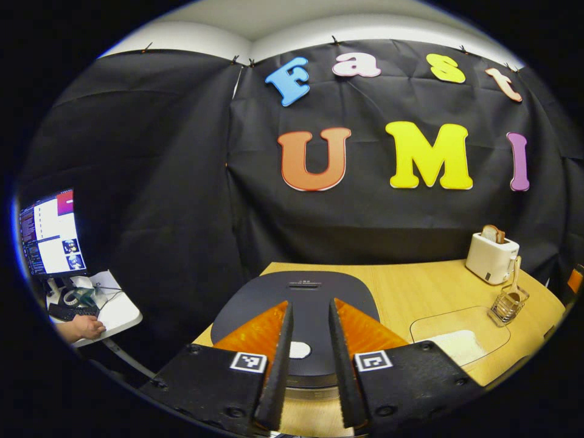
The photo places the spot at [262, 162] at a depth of 0.820 meters.
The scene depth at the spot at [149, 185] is 0.631 meters.
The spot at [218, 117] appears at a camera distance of 0.803 meters.
